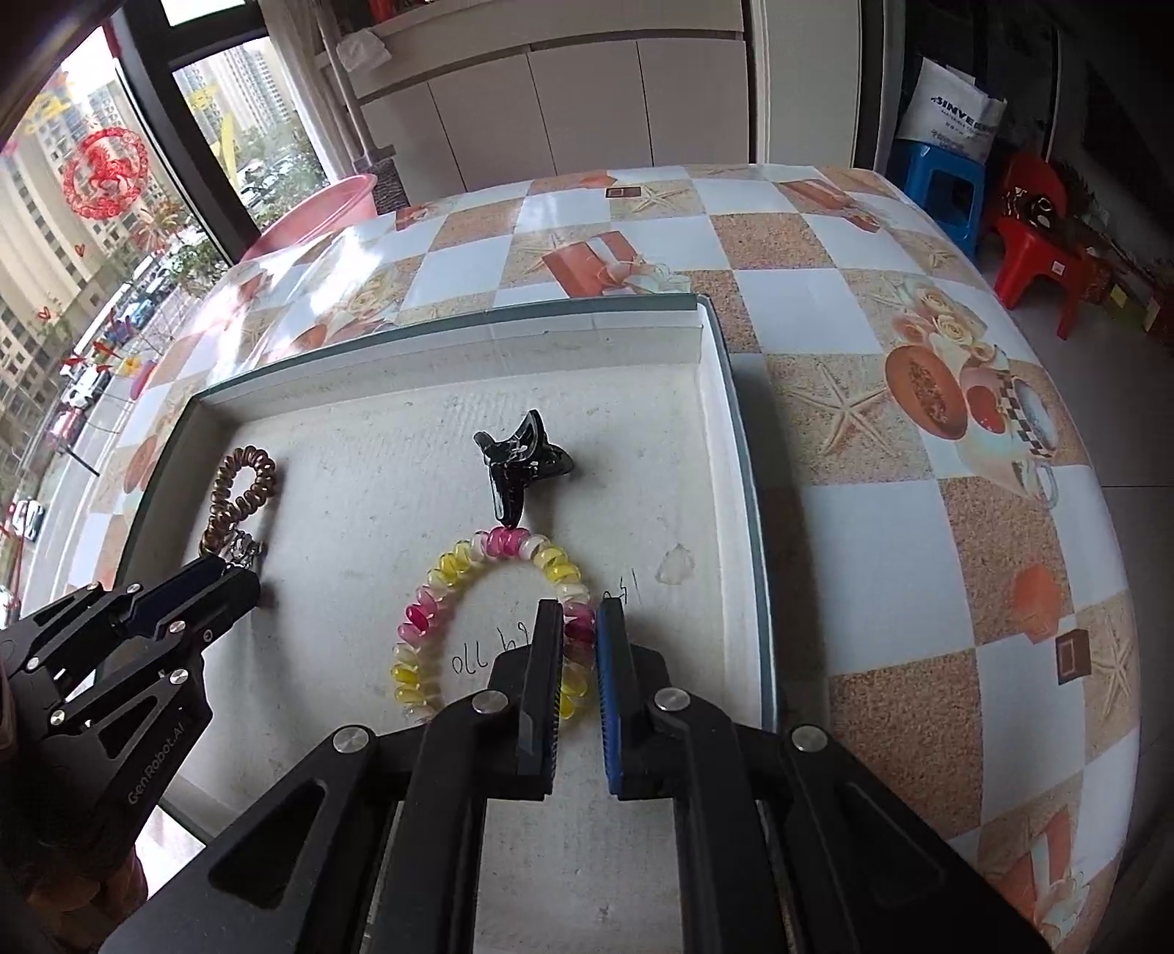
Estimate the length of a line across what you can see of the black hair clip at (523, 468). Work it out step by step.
Actual size ≈ 2.8 cm
Edge pixels: (491, 482), (565, 451)
Apparent size = √((565 - 491)² + (482 - 451)²) = 80 px
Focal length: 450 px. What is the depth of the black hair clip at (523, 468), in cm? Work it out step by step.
Distance = focal length · actual size / apparent size = 450 · 2.8 / 80 = 15.8 cm
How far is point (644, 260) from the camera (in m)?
0.221
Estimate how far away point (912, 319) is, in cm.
16.8
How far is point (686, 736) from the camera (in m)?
0.066
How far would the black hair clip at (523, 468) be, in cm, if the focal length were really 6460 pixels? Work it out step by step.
Distance = focal length · actual size / apparent size = 6460 · 2.8 / 80 = 226.1 cm
